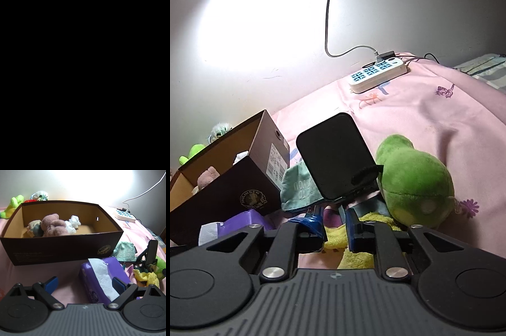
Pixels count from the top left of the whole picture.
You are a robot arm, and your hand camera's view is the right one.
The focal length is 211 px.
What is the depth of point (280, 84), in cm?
70.0
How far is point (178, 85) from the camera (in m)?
0.606
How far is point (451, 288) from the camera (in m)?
0.044
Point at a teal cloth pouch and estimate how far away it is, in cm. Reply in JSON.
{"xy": [301, 188], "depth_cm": 33.0}
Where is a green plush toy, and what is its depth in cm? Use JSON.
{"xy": [416, 183], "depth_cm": 17.7}
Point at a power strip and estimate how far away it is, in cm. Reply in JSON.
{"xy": [380, 74], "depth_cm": 53.2}
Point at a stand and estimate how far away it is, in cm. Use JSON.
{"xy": [337, 157], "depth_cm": 23.3}
